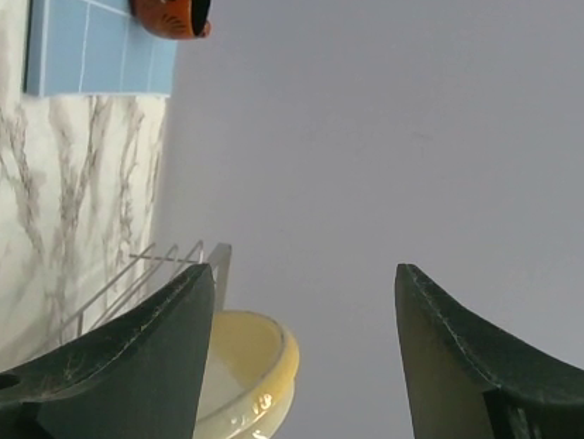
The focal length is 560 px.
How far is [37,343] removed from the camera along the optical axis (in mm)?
459

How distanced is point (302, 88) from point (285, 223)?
173mm

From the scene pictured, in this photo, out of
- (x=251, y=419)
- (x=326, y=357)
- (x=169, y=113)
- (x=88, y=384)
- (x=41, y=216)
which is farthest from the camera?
(x=326, y=357)

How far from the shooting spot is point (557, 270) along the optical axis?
0.682 meters

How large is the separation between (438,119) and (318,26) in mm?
184

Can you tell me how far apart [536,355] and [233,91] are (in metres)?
0.643

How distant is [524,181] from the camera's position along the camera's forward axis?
2.182 feet

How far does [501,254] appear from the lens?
688 mm

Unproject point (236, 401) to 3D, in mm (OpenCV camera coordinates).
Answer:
(-34, 111, 345)

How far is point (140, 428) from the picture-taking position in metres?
0.094

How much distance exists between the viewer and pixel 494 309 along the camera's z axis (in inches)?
27.71

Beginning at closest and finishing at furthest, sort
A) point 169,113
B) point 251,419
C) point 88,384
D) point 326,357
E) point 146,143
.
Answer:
point 88,384 < point 251,419 < point 146,143 < point 169,113 < point 326,357

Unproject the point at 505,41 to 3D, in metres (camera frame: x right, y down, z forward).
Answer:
(0.254, -0.211, 0.635)

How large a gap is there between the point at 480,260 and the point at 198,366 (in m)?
0.618

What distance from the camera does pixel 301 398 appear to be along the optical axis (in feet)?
2.512

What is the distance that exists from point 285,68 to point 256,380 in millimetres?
424

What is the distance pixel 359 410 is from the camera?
2.485 ft

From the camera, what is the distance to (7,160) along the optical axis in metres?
0.365

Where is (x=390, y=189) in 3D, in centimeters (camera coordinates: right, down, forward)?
(12.4, -3.7, 69.0)

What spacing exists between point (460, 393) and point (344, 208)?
0.628 m

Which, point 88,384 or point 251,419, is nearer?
point 88,384

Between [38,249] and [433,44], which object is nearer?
[38,249]

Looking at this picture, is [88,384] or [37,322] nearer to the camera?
[88,384]
